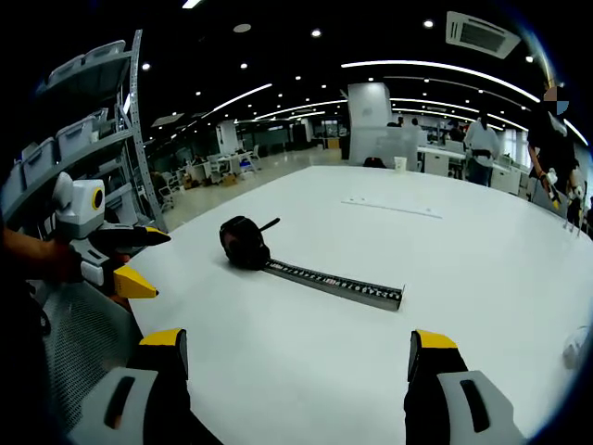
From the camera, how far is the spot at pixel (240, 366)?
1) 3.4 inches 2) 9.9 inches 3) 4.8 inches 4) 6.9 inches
4)
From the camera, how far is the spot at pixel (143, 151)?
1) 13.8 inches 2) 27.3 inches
2)
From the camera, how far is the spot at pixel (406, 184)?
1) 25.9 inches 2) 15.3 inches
1)
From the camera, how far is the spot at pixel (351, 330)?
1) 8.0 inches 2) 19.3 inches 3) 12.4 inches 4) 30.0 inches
1)
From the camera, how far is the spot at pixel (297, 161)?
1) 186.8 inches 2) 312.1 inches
1)
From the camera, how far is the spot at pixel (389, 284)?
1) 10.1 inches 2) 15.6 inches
1)
